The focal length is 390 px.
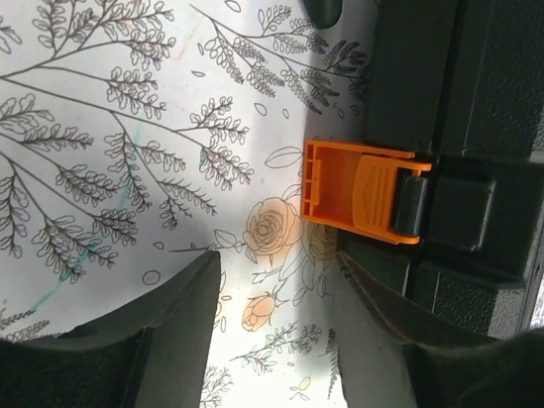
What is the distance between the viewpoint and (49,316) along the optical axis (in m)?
0.12

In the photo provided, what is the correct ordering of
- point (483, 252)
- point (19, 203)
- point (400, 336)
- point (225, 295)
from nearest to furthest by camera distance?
point (400, 336) → point (19, 203) → point (483, 252) → point (225, 295)

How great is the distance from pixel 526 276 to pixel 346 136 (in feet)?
0.32

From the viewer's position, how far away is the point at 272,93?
152 millimetres

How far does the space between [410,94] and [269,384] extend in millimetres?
148

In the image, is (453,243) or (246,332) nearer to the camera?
(453,243)

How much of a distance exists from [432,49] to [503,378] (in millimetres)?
130

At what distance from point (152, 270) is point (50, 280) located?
31 millimetres

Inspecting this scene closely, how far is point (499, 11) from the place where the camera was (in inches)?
4.87

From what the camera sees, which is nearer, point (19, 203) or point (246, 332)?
point (19, 203)

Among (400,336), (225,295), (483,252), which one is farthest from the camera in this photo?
(225,295)

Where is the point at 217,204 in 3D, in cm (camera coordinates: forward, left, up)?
(14.7, 2.1, 0.0)

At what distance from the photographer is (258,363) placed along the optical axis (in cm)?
18.0

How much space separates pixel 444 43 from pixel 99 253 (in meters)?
0.14

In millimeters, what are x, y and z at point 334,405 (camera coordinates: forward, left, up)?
(232, -38, -124)

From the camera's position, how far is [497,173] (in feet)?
0.42

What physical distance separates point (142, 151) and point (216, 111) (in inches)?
1.19

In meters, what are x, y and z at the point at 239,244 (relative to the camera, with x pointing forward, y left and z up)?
(0.158, 0.013, -0.016)

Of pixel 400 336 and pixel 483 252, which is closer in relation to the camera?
pixel 400 336

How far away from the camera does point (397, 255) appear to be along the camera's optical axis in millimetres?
154

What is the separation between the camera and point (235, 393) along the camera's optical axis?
0.17 meters

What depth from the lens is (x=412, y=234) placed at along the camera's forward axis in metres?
0.14

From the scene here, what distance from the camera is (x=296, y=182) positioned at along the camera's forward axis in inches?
6.73
